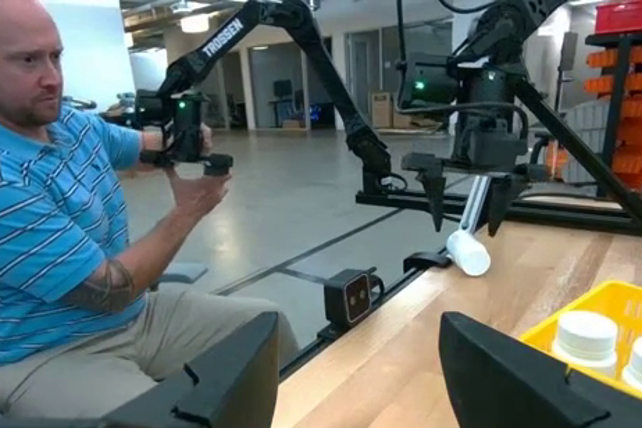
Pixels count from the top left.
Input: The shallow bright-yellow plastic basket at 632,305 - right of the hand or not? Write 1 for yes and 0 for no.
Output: 1
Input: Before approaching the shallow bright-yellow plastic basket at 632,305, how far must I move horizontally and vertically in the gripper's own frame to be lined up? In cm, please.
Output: It's 26.3 cm to the right and 12.2 cm down in the gripper's frame.
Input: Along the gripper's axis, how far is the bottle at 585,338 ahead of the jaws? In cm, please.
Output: Something like 16.2 cm.
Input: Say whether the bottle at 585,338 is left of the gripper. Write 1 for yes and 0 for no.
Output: 0
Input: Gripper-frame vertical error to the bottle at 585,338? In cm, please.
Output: The up/down offset of the bottle at 585,338 from the tool axis, in the gripper frame, is 10.2 cm down.
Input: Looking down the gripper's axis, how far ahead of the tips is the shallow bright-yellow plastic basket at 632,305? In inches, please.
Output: Close to 9.8 in.
